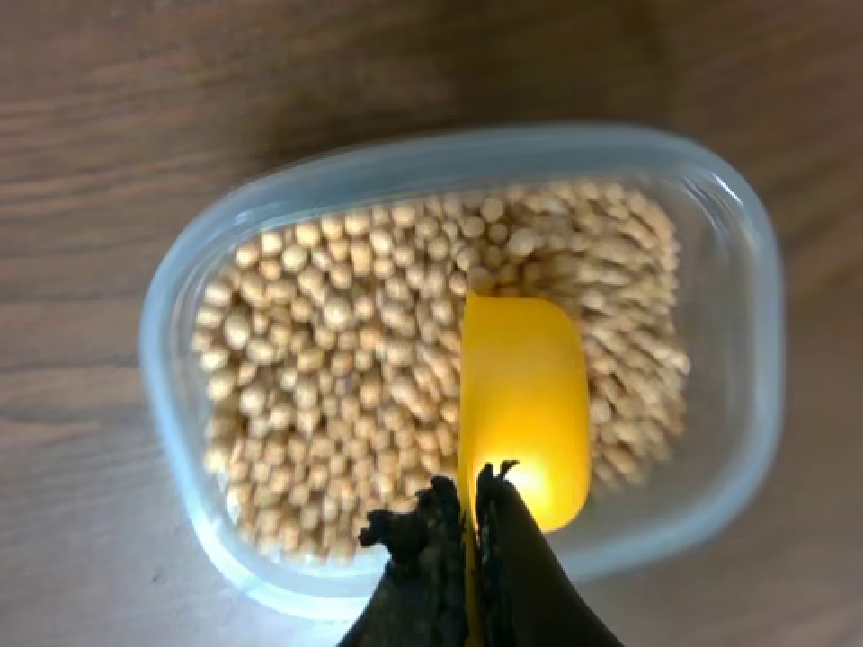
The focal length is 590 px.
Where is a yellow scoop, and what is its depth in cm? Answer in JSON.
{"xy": [522, 356], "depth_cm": 14.4}
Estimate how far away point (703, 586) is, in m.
0.263
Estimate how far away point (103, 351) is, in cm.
20.7
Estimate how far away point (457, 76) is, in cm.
19.9
